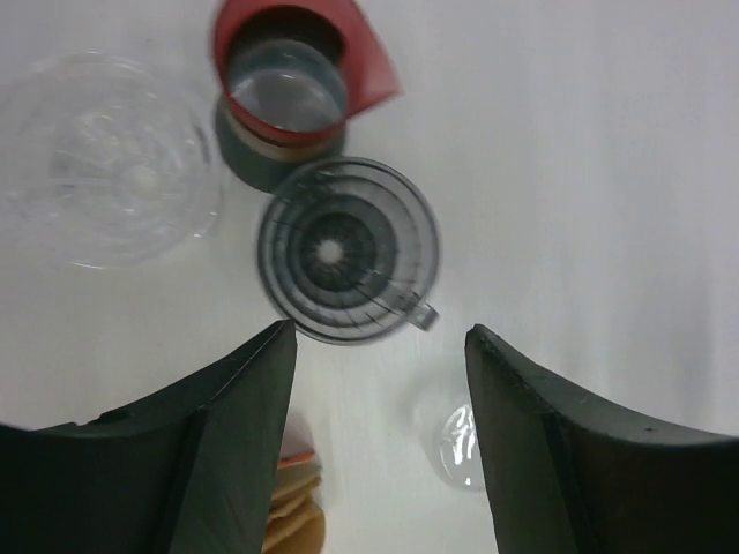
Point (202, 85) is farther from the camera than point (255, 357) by 19.4 centimeters.
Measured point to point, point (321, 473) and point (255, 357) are 26.1 centimeters apart.
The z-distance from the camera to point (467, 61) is 35.1 centimeters.
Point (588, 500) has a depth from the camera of 6.1 centimeters.
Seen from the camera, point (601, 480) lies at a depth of 5.6 centimeters.
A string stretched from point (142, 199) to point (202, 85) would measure 8.6 centimeters.
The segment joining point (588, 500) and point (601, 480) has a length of 0.6 centimeters.
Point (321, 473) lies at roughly 33.6 centimeters from the camera.
